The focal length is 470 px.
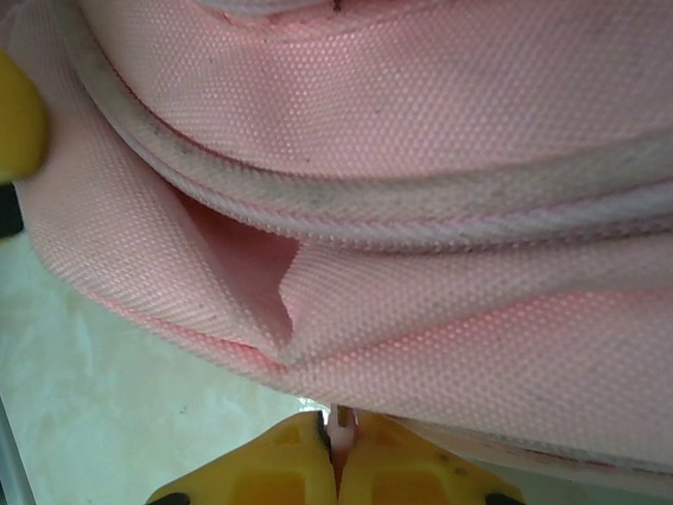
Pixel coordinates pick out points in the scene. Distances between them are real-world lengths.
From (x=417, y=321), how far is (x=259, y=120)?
0.124ft

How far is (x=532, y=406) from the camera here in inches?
2.44

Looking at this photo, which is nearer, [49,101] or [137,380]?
[49,101]

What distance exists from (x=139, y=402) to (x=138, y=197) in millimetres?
126

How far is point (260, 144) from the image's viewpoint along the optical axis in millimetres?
71

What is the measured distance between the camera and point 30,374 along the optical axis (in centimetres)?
20.6

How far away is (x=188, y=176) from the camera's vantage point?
0.075m

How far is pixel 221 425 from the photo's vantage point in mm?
156

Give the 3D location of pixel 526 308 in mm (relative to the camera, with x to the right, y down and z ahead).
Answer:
(26, 8, 64)

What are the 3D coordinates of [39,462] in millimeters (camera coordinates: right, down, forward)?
(-124, 88, 190)

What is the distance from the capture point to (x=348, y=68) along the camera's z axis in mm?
67

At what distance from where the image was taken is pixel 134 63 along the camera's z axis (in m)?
0.076

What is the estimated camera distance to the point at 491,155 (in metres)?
0.060

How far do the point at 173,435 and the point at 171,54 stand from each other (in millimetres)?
135

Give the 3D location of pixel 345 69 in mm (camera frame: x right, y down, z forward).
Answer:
(1, -26, 67)

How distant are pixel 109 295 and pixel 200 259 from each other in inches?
0.61

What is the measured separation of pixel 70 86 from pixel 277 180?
4.2 cm

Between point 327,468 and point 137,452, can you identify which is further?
point 137,452

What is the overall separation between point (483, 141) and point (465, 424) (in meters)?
0.039

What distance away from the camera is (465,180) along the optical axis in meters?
0.062

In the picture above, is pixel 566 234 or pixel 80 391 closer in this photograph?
pixel 566 234
